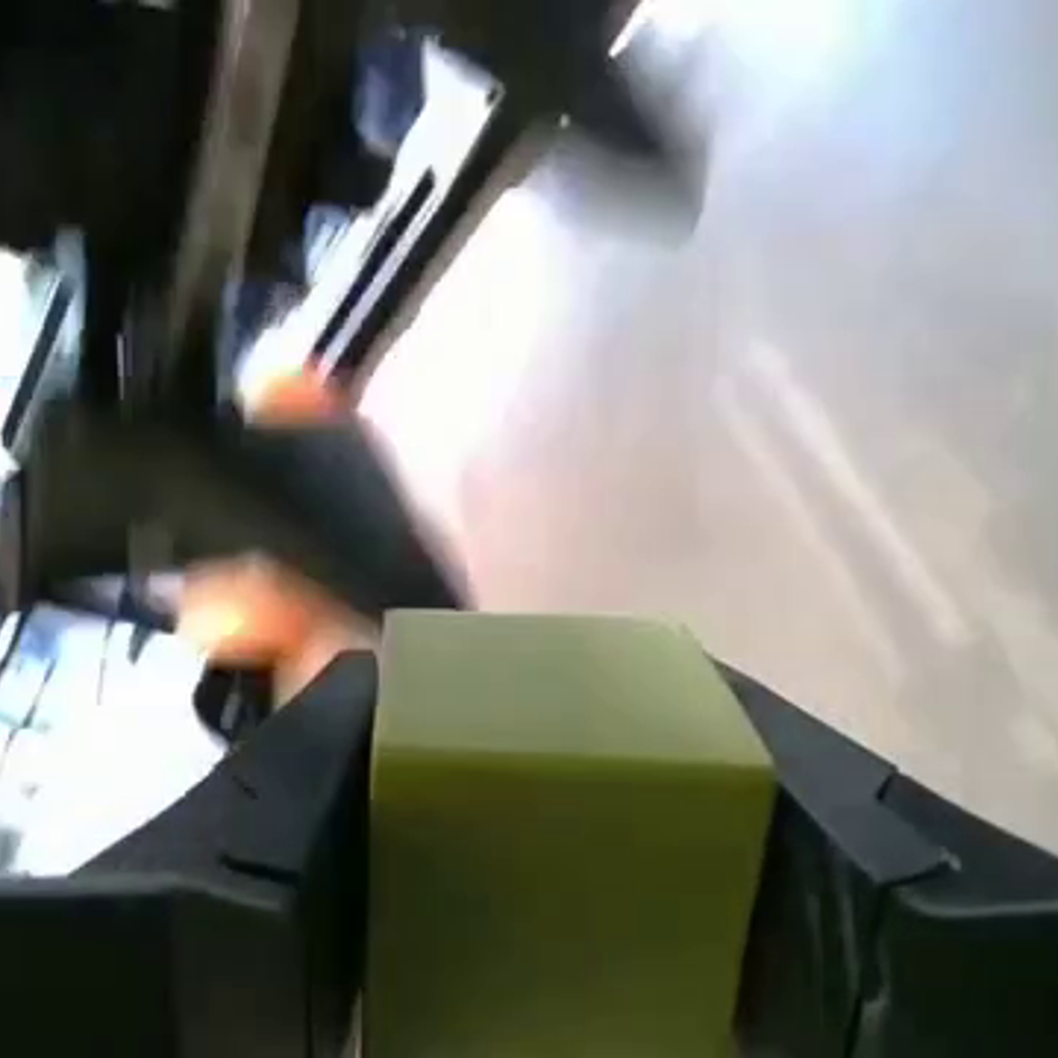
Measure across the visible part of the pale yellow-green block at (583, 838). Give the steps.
Actual size ≈ 3.1 cm
Endpoints: (373, 833), (763, 844)
Apparent size = √((763 − 373)² + (844 − 833)²) = 390 px
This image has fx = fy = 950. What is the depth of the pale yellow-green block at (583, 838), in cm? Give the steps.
Depth = focal length × actual size ÷ apparent size = 950 × 3.1 ÷ 390 = 7.6 cm
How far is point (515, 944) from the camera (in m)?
0.076
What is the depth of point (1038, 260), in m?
0.251
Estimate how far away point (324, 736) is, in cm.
8.2
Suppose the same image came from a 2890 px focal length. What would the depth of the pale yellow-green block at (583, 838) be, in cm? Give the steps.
Depth = focal length × actual size ÷ apparent size = 2890 × 3.1 ÷ 390 = 23.0 cm
